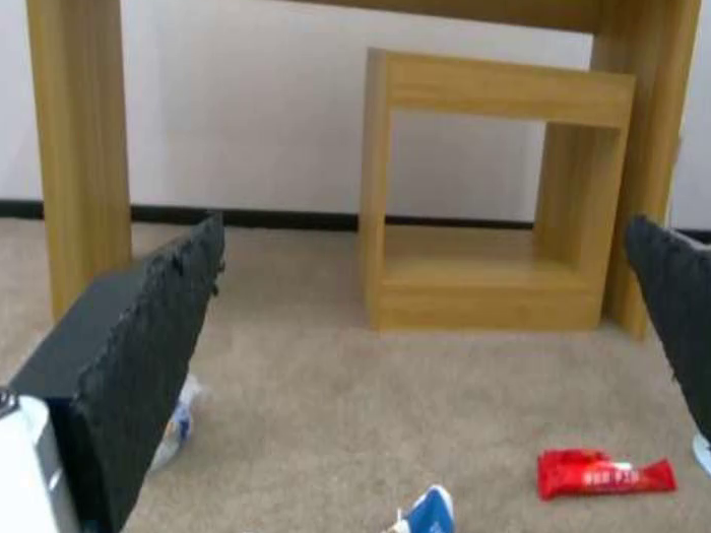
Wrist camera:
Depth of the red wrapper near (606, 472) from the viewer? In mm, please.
I'd estimate 753 millimetres.
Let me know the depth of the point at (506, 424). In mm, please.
895 millimetres from the camera.
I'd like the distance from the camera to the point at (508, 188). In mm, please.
Roughly 1727 millimetres.
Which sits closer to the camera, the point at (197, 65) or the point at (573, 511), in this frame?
The point at (573, 511), it seems.
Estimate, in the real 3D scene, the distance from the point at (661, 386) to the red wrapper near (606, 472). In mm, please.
About 372 millimetres apart.
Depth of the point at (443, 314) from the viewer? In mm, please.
Its depth is about 1165 millimetres.
